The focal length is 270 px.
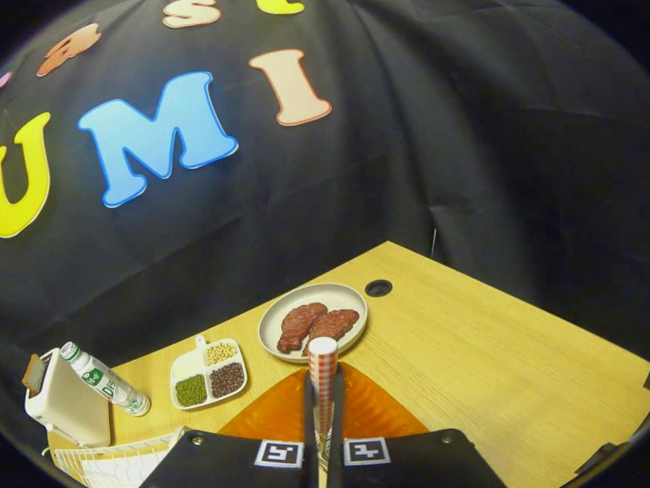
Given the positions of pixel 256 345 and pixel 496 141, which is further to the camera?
pixel 496 141

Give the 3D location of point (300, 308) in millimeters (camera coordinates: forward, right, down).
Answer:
(487, -45, 136)

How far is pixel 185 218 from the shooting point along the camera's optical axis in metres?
0.585

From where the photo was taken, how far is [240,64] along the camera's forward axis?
56.7 centimetres

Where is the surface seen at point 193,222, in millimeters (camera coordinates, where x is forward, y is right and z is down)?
(597, -315, -63)

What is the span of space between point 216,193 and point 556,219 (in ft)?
2.825

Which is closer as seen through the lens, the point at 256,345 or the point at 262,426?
the point at 262,426

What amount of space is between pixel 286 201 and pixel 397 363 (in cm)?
53.6

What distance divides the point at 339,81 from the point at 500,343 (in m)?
0.858

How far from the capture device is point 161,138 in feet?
1.705

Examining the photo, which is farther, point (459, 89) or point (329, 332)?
point (459, 89)

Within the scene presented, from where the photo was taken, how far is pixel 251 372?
1.242 feet

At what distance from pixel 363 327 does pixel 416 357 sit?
3.87 inches

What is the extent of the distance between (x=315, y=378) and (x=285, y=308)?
41.0 cm

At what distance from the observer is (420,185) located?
82.4cm

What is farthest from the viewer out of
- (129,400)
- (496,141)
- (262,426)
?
(496,141)

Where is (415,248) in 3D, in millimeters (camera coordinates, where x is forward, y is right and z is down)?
(895, 309, 13)

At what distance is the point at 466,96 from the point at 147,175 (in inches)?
33.44

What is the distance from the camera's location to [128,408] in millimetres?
273

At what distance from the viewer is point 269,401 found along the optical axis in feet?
0.319

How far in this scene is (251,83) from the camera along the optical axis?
0.602m

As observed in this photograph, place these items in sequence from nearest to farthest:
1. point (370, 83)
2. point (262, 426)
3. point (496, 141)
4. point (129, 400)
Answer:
point (262, 426) < point (129, 400) < point (496, 141) < point (370, 83)

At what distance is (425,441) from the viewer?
0.059 meters
